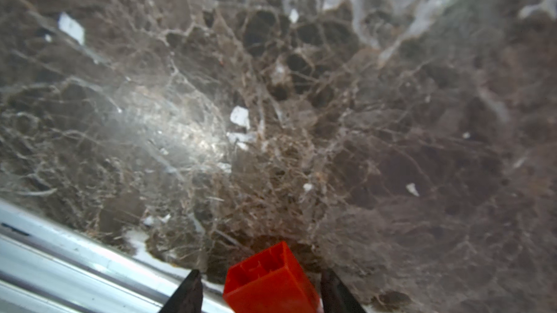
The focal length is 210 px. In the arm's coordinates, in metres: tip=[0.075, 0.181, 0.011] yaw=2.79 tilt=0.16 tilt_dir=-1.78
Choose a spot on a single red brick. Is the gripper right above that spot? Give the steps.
Single red brick: at (274, 303)
Spot straight below the gripper: (261, 280)
Offset right in the image ≈ 0.006 m
Offset up in the image ≈ -0.001 m
Image right, in the arm's axes = (cos(yaw), sin(yaw)) = (cos(2.79), sin(2.79)) = (-0.939, 0.344)
Image up, in the arm's axes = (-sin(yaw), cos(yaw)) = (-0.344, -0.939)
Move = offset right * image right + offset up * image up = 0.006 * (-0.939, 0.344) + (-0.001) * (-0.344, -0.939) = (-0.005, 0.003) m
New position = tip + move = (0.075, 0.181) + (-0.005, 0.003) = (0.070, 0.184) m
Distance to move = sqrt((-0.005)^2 + 0.003^2) = 0.006 m
Lined up (within 0.02 m)? 0.006 < 0.02, so yes
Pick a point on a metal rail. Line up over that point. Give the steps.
Metal rail: at (64, 265)
Spot straight below the gripper: (261, 280)
Offset right in the image ≈ -0.101 m
Offset up in the image ≈ -0.002 m
Image right, in the arm's axes = (cos(yaw), sin(yaw)) = (cos(2.79), sin(2.79)) = (-0.939, 0.344)
Image up, in the arm's axes = (-sin(yaw), cos(yaw)) = (-0.344, -0.939)
Move = offset right * image right + offset up * image up = -0.101 * (-0.939, 0.344) + (-0.002) * (-0.344, -0.939) = (0.096, -0.033) m
New position = tip + move = (0.075, 0.181) + (0.096, -0.033) = (0.171, 0.148) m
Distance to move = sqrt(0.096^2 + (-0.033)^2) = 0.102 m
Lined up before the move (within 0.02 m)? 0.102 >= 0.02, so no
